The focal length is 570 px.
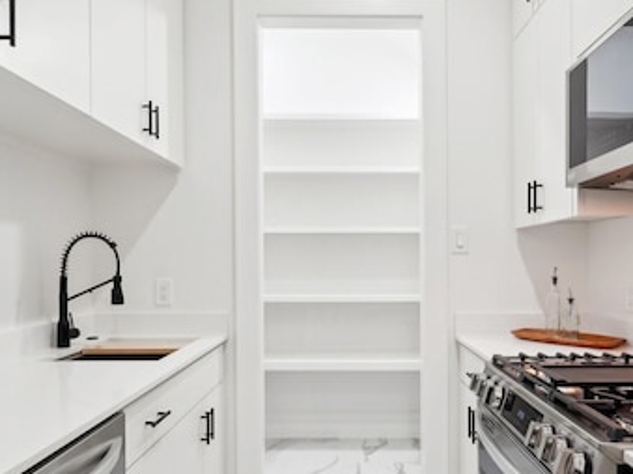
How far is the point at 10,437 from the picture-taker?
1071mm

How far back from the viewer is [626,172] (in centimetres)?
149

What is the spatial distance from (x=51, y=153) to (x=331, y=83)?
2013 mm

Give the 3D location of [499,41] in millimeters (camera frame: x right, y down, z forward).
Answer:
(836, -884, 2568)

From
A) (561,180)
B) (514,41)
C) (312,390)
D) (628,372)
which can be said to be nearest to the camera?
(628,372)

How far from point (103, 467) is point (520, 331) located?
1774mm

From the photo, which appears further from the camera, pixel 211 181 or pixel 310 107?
pixel 310 107

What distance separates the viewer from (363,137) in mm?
3686

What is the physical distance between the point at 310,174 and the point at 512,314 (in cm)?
162

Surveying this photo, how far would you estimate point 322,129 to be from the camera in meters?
3.69

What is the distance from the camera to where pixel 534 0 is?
2.25 metres

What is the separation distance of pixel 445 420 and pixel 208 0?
2178 millimetres

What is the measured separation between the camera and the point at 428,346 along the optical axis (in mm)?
2507

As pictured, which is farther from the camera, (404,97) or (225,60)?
(404,97)

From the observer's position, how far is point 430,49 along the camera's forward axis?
2.56 meters

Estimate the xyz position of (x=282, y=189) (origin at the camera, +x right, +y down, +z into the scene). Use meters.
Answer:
(-0.21, -0.30, 3.68)

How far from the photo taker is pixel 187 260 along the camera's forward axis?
8.55 feet

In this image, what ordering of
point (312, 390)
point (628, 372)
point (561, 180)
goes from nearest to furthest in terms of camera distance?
point (628, 372) < point (561, 180) < point (312, 390)

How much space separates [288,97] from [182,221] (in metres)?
1.53

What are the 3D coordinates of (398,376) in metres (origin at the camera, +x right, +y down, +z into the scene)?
(0.54, 0.90, 3.61)

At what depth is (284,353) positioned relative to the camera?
358 centimetres

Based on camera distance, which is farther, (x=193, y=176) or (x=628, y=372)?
(x=193, y=176)

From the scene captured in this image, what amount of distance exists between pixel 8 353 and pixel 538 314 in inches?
83.0
